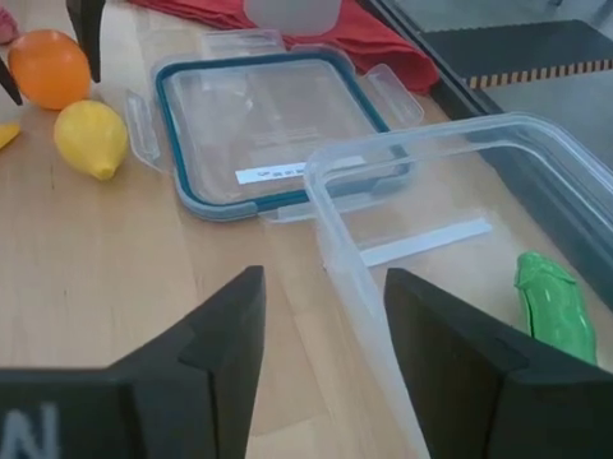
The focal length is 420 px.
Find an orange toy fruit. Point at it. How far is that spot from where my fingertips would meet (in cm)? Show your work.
Where the fingertips would meet: pixel (325, 299), depth ≈ 10.9 cm
Orange toy fruit: pixel (49, 68), depth ≈ 27.9 cm
Ahead = object depth − fingertip depth = 27.9 − 10.9 = 17.0 cm
Right of the fingertips ≈ -17.1 cm
Down from the fingertips ≈ -12.7 cm
Straight-line distance = √(ahead² + right² + down²) = √(17.0² + (-17.1)² + (-12.7)²) = 27.3 cm
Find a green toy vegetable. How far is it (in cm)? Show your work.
Pixel: (560, 325)
Edge pixels: (527, 320), (583, 300)
Span in the image = √((583 − 527)² + (320 − 300)²) = 59 px
Actual span ≈ 3.1 cm
Depth = focal length × actual span / span in the image = 420 × 3.1 / 59 = 22.1 cm
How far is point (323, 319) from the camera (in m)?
0.231
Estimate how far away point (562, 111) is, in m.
1.856
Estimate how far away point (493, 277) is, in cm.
26.1
